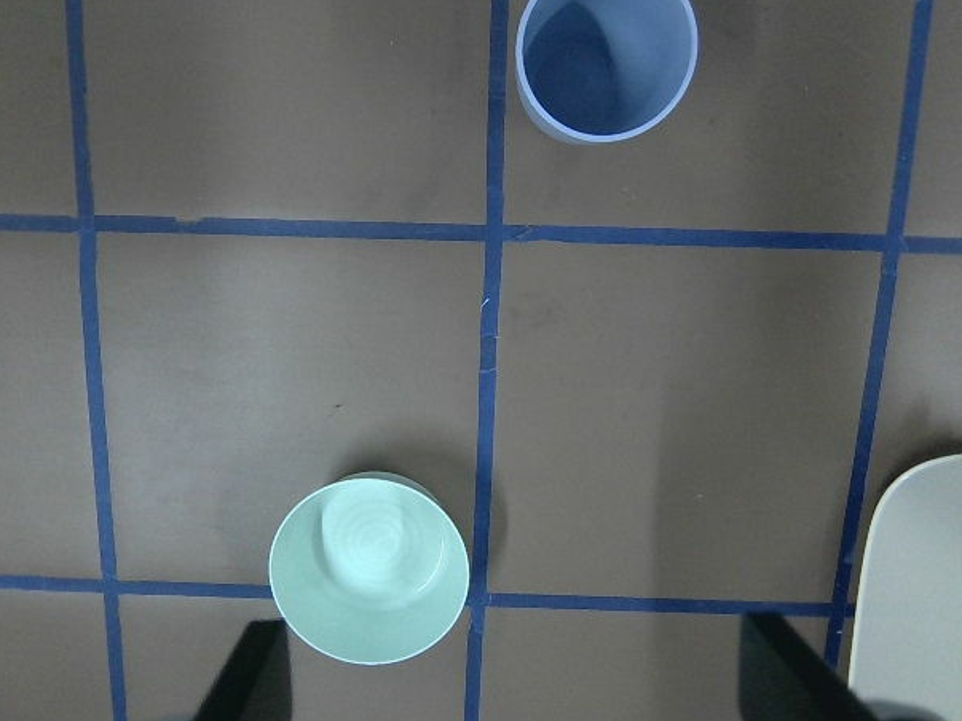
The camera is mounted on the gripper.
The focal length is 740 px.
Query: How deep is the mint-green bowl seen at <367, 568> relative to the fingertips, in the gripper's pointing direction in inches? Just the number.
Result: 12.4
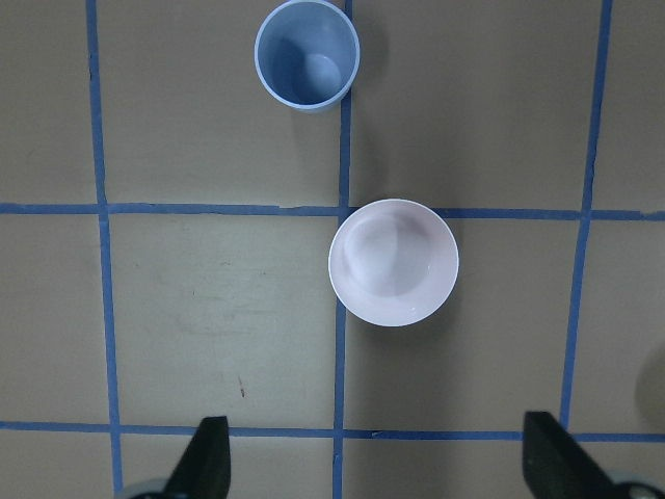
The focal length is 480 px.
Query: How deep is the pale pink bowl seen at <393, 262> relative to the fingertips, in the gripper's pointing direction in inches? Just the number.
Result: 12.9
